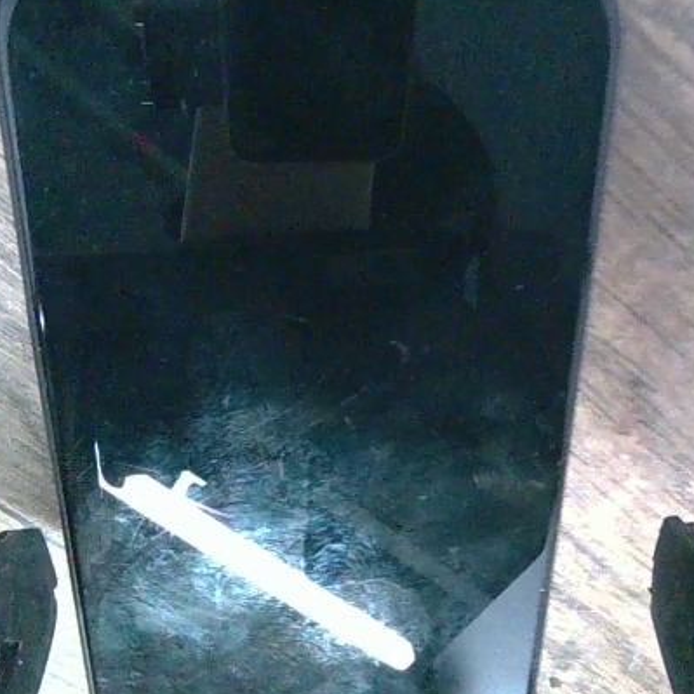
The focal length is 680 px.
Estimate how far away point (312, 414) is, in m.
0.10
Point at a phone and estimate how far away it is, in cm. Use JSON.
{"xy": [303, 152], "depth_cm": 8.4}
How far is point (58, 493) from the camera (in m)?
0.10
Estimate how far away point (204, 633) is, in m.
0.11
